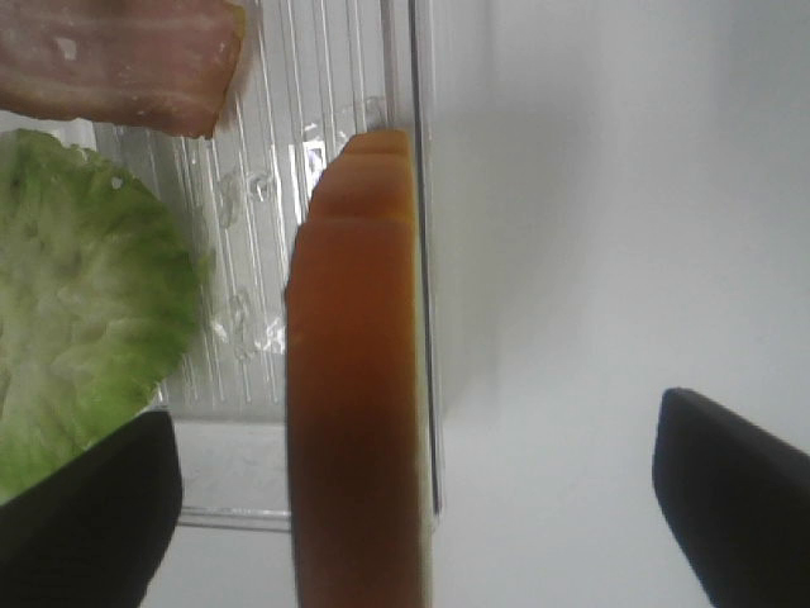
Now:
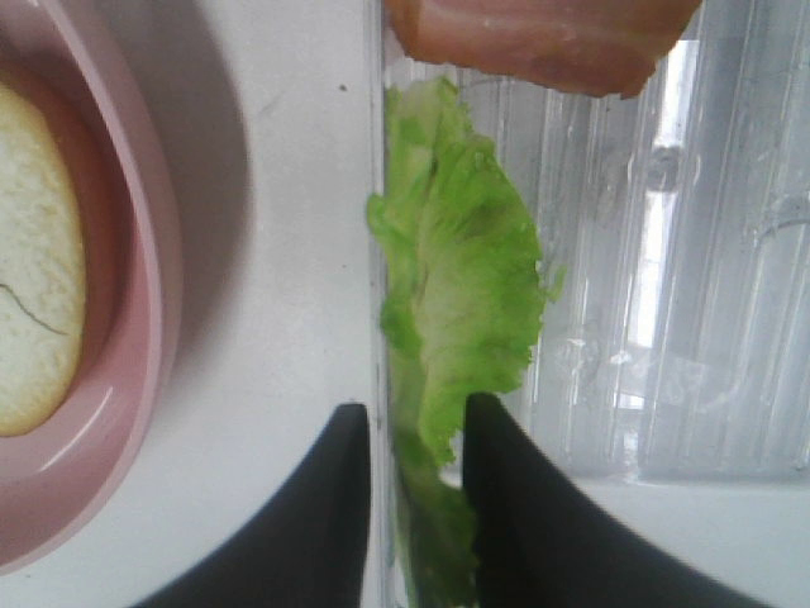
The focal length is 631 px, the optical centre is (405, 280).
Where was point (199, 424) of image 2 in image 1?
out of view
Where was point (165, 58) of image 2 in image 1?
out of view
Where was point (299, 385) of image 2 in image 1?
hidden
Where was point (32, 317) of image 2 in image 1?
out of view
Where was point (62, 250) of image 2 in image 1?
out of view
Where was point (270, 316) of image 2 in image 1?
hidden
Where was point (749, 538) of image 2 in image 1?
hidden
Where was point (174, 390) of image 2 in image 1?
out of view
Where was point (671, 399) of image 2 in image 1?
hidden
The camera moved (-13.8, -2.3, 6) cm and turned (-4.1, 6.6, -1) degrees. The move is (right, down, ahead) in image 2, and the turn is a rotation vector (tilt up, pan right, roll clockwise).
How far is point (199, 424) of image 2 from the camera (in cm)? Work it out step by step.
In image 1: out of view, so can't triangulate
Depth by eye ≈ 18.7 cm
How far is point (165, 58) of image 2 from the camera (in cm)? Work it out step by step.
In image 1: out of view, so can't triangulate
Depth by eye ≈ 15.1 cm
